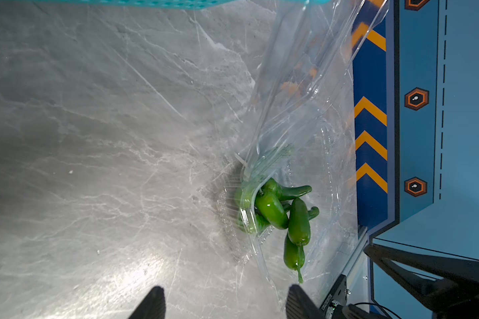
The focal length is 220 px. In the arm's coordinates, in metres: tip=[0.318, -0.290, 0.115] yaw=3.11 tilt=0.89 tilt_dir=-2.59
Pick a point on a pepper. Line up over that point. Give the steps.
Pepper: pixel (300, 225)
Going straight down, the gripper lands at: (132, 243)
Gap right in the image ≈ 0.163 m
Gap up in the image ≈ -0.009 m (measured parallel to the ground, though from here the point appears above the landing spot)
Image right, in the arm's axes = (cos(yaw), sin(yaw)) = (cos(3.11), sin(3.11)) = (-1.000, 0.032)
Image up, in the arm's axes = (-sin(yaw), cos(yaw)) = (-0.032, -1.000)
Move = gap right · image right + gap up · image up = 0.163 · (-1.000, 0.032) + (-0.009) · (-0.032, -1.000) = (-0.163, 0.014) m
Target = tip + move = (0.318, -0.290) + (-0.163, 0.014) = (0.155, -0.276) m
Distance to move = √((-0.163)² + 0.014²) = 0.164 m
Lined up already (within 0.02 m)? 0.164 ≥ 0.02, so no
